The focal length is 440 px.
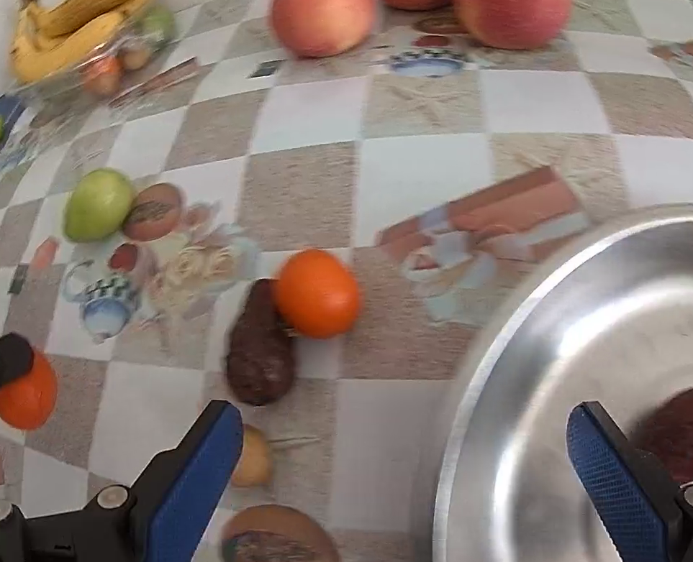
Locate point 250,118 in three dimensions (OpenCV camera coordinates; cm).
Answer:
(-6.4, -10.4, 26.6)

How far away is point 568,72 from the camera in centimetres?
22.4

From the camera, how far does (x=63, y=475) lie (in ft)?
0.64

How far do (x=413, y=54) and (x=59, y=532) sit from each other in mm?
298

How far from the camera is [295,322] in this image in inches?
6.79

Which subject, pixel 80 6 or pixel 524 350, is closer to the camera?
pixel 524 350

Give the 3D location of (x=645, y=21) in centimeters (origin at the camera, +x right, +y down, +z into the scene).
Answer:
(22.5, -20.7, 24.1)

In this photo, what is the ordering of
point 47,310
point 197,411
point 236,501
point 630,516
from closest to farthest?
point 630,516
point 236,501
point 197,411
point 47,310

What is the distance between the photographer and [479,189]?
0.20m

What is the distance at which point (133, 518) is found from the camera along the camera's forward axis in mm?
68

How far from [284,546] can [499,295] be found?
0.14 m

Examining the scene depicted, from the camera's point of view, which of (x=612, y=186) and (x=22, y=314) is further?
(x=22, y=314)

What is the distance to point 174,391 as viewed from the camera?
201 millimetres

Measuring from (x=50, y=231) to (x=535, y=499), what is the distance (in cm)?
35.3

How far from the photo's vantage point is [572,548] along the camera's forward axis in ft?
0.42

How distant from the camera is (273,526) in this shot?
0.16 m

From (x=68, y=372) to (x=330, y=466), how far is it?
17.3cm
